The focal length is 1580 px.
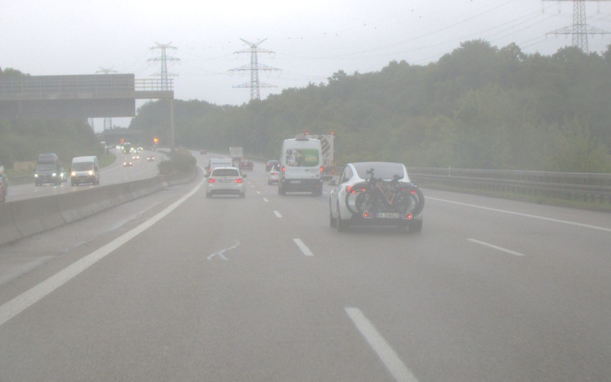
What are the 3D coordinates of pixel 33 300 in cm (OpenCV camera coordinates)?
(-305, 122, 1762)

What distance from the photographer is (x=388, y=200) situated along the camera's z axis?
3350 centimetres

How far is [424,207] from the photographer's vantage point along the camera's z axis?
33.9 m

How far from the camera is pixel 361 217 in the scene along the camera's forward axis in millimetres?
34115

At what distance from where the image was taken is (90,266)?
23522 mm

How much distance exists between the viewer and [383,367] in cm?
1186

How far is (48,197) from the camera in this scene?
117 feet

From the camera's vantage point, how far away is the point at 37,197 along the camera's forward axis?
113 ft

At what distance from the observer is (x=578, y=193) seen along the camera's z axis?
6189 centimetres

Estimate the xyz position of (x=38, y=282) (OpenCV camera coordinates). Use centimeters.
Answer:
(-343, 117, 2015)

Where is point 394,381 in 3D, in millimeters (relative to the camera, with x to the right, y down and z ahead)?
(630, 1333, 11142)

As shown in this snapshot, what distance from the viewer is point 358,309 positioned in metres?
16.7
